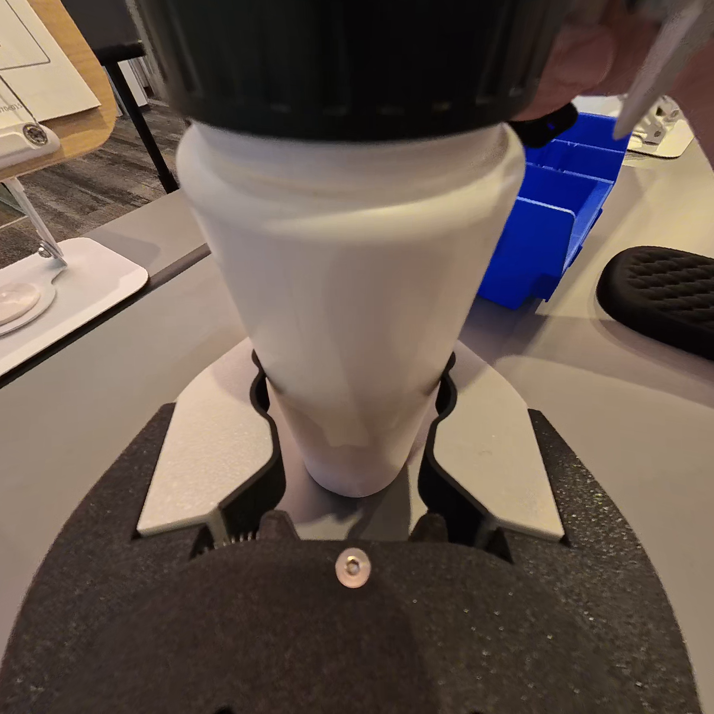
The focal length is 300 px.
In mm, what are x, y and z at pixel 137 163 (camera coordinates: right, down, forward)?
(-1692, -1494, 2312)

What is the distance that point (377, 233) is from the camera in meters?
0.048

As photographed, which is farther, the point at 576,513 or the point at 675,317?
the point at 675,317

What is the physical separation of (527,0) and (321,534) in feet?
0.688

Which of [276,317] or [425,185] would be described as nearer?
[425,185]

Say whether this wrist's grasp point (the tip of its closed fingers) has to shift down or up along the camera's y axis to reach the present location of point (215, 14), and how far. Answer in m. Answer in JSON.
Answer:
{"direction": "up", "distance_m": 0.031}

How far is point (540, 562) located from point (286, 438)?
181 millimetres

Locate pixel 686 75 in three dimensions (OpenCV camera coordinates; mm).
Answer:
(161, -138, 147)

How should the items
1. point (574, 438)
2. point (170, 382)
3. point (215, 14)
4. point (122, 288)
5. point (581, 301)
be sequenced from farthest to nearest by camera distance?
point (122, 288), point (581, 301), point (170, 382), point (574, 438), point (215, 14)

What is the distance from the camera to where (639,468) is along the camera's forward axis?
0.646 ft

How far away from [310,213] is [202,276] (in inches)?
12.97

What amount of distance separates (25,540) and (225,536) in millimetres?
218

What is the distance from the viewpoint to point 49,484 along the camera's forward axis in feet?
0.653

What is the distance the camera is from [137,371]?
0.253 metres

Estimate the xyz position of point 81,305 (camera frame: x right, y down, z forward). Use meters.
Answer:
(-0.274, -0.051, 0.298)

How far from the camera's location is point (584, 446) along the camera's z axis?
0.677 ft

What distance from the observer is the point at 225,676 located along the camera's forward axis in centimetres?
3.9

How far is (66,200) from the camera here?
1.984m

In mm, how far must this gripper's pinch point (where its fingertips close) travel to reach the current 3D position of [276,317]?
79

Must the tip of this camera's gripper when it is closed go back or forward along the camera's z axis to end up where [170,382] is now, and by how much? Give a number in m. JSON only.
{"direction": "forward", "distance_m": 0.101}

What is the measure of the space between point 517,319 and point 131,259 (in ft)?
1.396

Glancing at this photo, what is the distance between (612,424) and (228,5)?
0.927 ft

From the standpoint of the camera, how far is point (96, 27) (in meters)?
0.548

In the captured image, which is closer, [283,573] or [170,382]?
[283,573]

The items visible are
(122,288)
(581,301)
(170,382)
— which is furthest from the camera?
(122,288)

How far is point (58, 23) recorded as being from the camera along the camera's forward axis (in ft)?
0.694

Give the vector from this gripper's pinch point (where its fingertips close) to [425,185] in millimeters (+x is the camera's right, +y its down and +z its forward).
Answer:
(12, -19, -97)
